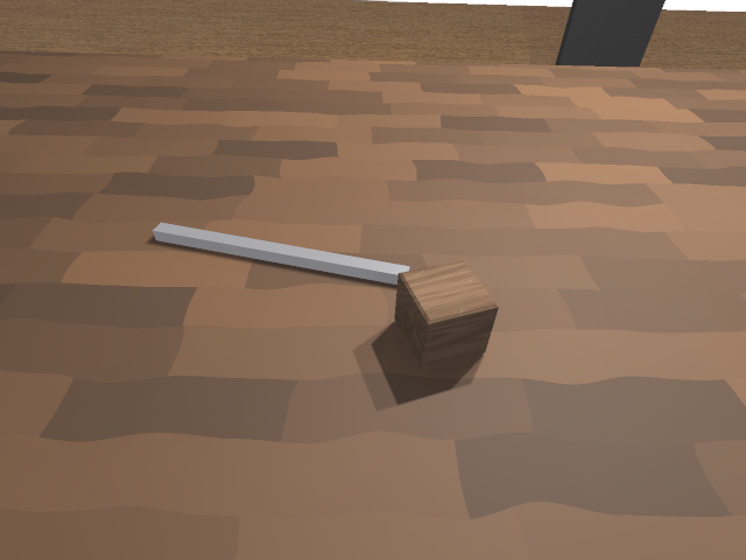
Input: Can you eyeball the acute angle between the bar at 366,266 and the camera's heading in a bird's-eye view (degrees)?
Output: 78°
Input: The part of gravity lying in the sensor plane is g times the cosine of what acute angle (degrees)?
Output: 42°
